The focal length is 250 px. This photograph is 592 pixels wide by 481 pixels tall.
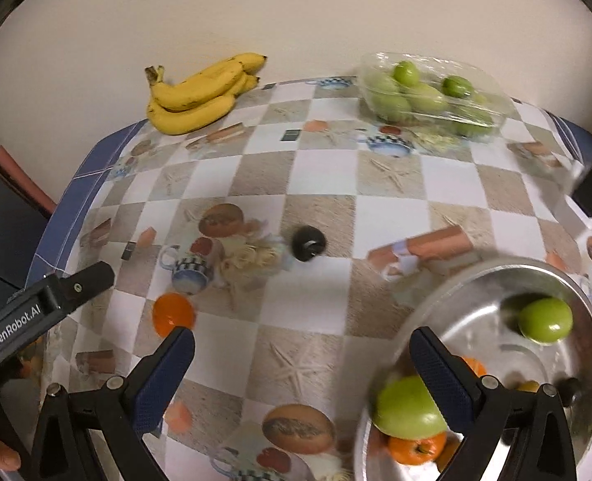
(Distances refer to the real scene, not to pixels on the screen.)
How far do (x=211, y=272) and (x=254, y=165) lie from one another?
5.04 inches

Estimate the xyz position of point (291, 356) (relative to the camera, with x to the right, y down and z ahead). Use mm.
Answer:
(-4, 85, 172)

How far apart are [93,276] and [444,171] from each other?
0.993 feet

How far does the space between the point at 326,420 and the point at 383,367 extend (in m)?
0.062

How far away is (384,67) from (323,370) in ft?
1.196

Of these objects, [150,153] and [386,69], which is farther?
[150,153]

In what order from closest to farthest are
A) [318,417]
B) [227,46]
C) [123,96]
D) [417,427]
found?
1. [417,427]
2. [318,417]
3. [227,46]
4. [123,96]

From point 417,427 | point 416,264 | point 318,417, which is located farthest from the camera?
point 416,264

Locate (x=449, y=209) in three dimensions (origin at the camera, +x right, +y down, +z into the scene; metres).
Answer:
(0.137, -0.029, 0.197)

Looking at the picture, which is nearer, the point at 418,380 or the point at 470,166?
the point at 418,380

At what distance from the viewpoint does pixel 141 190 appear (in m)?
0.314

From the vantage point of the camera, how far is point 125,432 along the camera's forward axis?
3.9 centimetres

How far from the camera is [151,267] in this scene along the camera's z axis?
0.242 m

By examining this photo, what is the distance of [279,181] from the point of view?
253 mm

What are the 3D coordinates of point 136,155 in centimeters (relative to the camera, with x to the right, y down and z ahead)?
(-28.9, -15.9, 37.7)

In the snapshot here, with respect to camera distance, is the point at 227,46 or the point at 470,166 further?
the point at 227,46

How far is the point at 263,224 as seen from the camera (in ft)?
0.764

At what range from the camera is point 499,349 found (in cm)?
13.2

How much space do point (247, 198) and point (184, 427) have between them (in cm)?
22.5

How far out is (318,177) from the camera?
0.243 meters

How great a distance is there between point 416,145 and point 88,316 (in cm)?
44.7

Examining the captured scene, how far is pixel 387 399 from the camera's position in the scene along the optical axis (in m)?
0.104

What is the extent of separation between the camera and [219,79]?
0.310m
